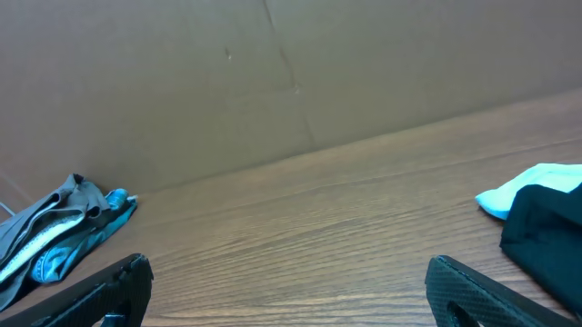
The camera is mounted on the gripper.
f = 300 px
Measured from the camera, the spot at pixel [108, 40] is 0.59 m away.
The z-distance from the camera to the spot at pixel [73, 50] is 0.60 m.
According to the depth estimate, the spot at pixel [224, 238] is 0.47 m from the camera.
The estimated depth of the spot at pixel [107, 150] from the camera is 0.72 m.
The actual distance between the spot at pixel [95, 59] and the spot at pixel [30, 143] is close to 0.32 m.
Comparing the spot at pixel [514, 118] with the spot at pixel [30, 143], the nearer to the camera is the spot at pixel [514, 118].
